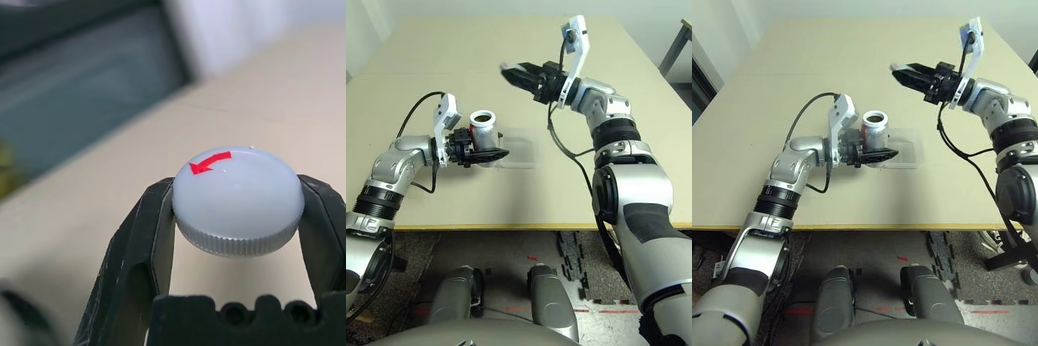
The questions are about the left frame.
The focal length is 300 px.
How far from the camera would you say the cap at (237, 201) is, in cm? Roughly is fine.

10 cm.

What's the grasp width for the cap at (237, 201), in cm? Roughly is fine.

5 cm.

